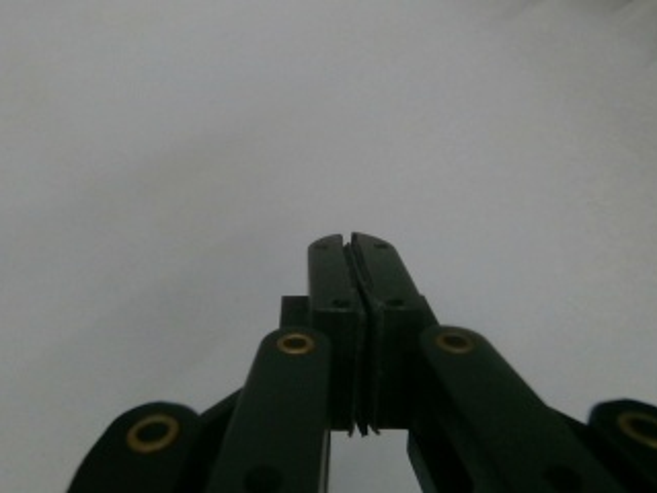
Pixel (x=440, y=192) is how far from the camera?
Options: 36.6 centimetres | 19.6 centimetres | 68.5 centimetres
19.6 centimetres
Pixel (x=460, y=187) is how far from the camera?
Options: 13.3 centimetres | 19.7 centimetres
19.7 centimetres
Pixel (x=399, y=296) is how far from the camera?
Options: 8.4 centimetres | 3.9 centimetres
8.4 centimetres
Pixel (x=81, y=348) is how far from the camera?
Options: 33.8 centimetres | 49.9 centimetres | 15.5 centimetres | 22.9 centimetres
15.5 centimetres
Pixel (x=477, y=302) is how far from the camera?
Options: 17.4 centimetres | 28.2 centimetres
17.4 centimetres
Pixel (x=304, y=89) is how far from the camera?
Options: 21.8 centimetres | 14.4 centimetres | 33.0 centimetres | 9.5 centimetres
21.8 centimetres
